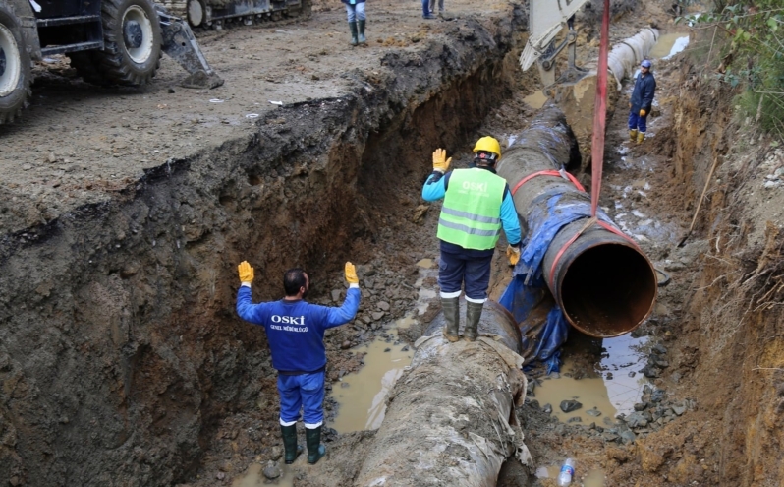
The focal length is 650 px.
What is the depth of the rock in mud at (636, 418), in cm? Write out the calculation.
Endpoints: (624, 419), (647, 419)
Physical size: about 18.7 cm
Apparent size = 647 - 624 = 23 px
Depth = focal length * physical size / apparent size = 650 * 18.7 / 23 = 528.5 cm
